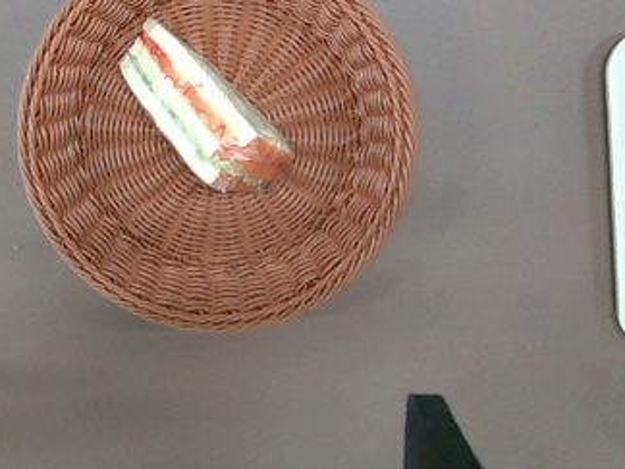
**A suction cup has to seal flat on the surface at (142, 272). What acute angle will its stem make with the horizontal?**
38 deg

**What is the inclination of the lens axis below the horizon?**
75 deg

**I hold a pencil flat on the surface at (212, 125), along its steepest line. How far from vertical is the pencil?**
48 deg

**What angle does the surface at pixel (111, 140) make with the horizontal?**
1 deg

